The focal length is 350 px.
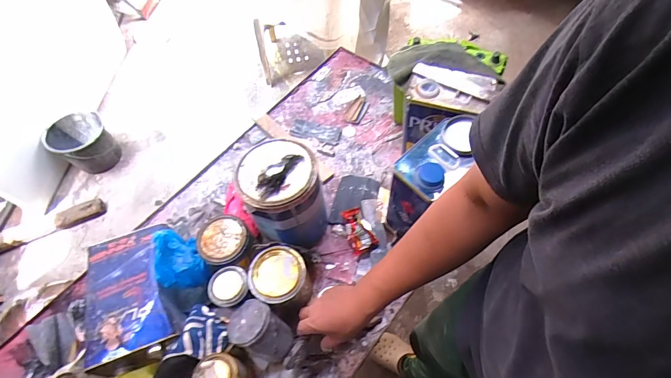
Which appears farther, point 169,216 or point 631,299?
point 169,216

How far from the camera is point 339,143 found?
96.6cm

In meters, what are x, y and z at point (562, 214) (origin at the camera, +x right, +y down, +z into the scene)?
(0.162, 0.018, 0.248)

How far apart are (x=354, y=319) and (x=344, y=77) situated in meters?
0.801

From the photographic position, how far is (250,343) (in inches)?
23.30

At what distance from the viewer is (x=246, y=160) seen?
688mm

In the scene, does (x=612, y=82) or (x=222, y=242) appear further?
(x=222, y=242)

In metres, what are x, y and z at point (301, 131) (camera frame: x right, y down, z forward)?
(-0.099, -0.163, 0.993)

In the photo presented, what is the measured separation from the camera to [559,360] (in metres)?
0.285

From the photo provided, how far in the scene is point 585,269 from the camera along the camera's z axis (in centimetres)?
23.7

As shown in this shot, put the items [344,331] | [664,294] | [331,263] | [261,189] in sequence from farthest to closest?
[331,263], [261,189], [344,331], [664,294]

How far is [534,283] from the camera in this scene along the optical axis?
0.979ft

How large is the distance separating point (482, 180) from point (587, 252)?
207mm

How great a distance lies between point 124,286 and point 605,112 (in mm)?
766

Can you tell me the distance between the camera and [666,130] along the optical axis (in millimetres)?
189

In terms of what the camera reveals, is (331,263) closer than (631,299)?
No

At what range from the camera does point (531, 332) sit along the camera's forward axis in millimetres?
320

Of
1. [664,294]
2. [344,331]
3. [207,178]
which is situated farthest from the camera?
[207,178]

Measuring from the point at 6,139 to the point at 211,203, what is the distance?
138.3 centimetres

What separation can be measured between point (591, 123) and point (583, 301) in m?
0.123

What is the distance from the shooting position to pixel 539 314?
12.06 inches

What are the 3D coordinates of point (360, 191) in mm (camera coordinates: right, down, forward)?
(61, 6, 865)

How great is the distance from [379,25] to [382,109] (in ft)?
1.816
